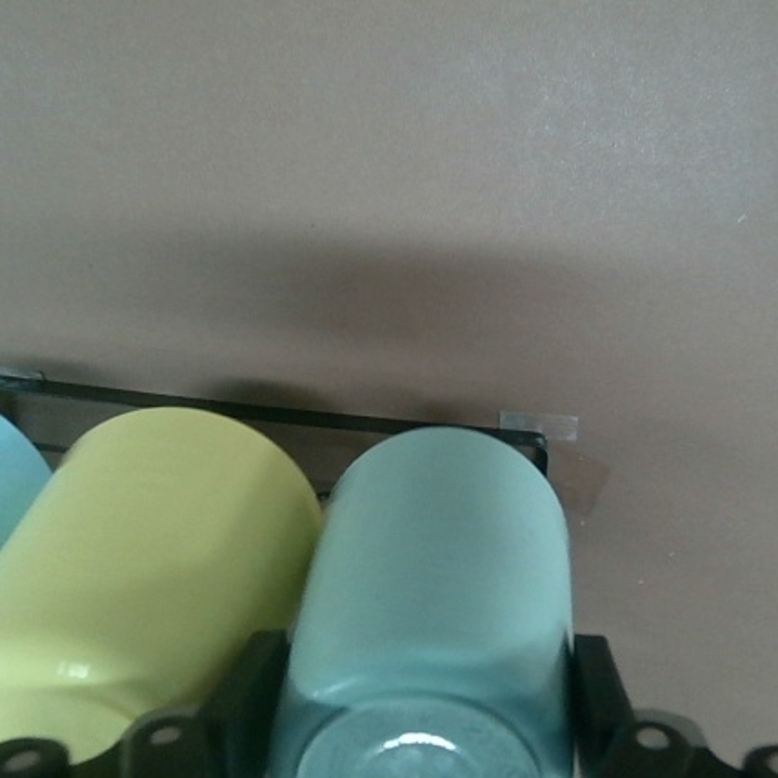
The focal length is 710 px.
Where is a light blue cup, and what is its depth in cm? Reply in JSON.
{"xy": [422, 731], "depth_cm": 11.8}
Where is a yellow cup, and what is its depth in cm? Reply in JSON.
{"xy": [162, 546], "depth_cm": 14.4}
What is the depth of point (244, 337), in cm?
26.7
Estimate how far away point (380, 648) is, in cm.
12.3
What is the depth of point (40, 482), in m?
0.19
